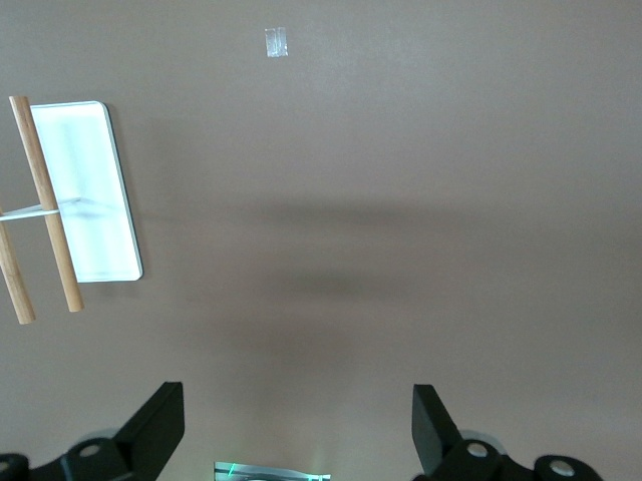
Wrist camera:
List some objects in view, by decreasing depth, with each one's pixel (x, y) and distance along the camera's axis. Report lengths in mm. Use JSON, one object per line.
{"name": "white rectangular tray", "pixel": [79, 148], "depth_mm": 501}
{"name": "clear tape piece", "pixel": [276, 38], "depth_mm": 448}
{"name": "wooden stick rack", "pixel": [24, 309], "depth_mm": 427}

